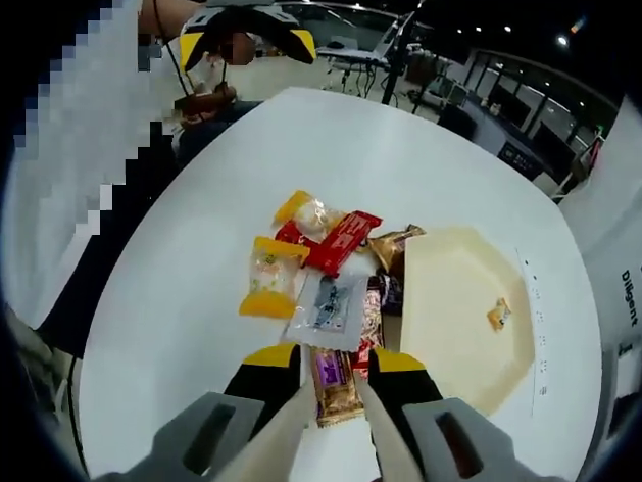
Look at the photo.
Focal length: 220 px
The beige hexagonal tray at <457, 301> is how far from the camera? Roughly is fine. Write numbers in words.
=> Nineteen centimetres
What's the camera's distance to the spot at pixel <346, 191>? Roughly is fine. Write numbers in words.
=> Twenty-eight centimetres
What's the camera's distance to the brown wrapped bar at <334, 388>? Roughly is fine. Write numbers in words.
=> Thirteen centimetres
Estimate how far the spot at pixel <267, 156> lies from the beige hexagonal tray at <457, 301> in the physical scene. Roughly is fine. Write numbers in words.
=> Thirty-two centimetres
Which sits further from the lens, the spot at pixel <280, 128> or the spot at pixel <267, 156>?
=> The spot at pixel <280, 128>
Is distance camera to the spot at pixel <159, 197> smaller than 10 centimetres? (Y/N)
=> N
From the camera's viewpoint, is the spot at pixel <457, 363> closer in than the spot at pixel <484, 118>? (Y/N)
=> Y
Tell me the distance from the viewpoint to the spot at pixel <412, 237>. Roughly is fine. Write numbers in words.
=> Twenty centimetres
